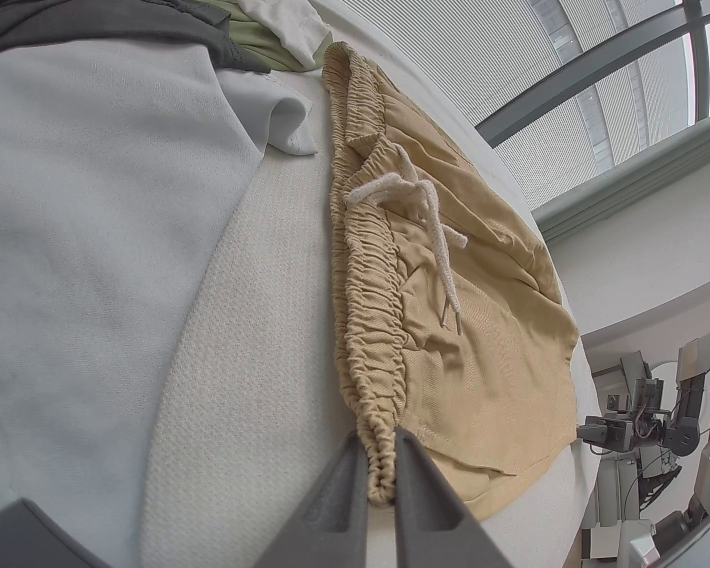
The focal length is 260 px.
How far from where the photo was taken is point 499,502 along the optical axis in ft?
0.39

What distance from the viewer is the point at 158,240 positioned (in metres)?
0.07

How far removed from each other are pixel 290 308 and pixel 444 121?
53.4 centimetres

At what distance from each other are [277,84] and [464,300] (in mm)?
178

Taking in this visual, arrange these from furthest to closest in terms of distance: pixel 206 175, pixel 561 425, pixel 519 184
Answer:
pixel 519 184 > pixel 561 425 > pixel 206 175

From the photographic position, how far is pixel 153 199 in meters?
0.07

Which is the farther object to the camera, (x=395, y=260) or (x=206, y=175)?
(x=395, y=260)

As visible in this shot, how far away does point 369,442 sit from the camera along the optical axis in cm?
7.0

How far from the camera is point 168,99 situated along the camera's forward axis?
72 mm

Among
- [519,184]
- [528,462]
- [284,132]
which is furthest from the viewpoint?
[519,184]

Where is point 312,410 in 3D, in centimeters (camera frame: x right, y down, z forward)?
(-1.6, 4.6, 8.8)

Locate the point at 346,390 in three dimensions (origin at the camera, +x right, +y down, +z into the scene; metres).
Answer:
(-0.003, 0.037, 0.086)

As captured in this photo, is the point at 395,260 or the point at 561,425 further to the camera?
the point at 561,425

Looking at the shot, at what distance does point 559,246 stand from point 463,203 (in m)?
2.10

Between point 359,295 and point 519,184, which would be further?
point 519,184

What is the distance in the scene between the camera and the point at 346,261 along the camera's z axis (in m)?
0.12

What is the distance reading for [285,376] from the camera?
88mm

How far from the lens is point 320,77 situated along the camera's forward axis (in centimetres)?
20.6

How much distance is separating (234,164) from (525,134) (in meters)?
1.59

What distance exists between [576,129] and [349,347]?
5.835 feet

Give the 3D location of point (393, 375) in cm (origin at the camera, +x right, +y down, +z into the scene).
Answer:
(1.4, 3.4, 9.1)

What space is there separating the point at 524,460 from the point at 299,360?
0.21 meters

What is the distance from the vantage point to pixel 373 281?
0.11 metres
